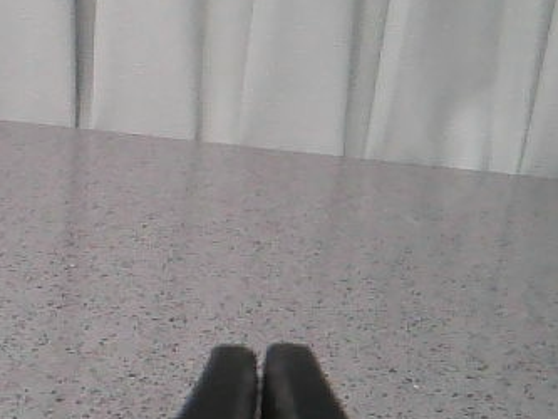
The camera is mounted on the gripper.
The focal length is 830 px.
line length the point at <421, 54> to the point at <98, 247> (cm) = 37.6
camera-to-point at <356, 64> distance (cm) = 76.3
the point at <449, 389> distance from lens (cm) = 39.9
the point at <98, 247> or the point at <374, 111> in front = point at <98, 247>
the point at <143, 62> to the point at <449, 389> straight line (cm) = 46.3
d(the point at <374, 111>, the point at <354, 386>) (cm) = 41.5
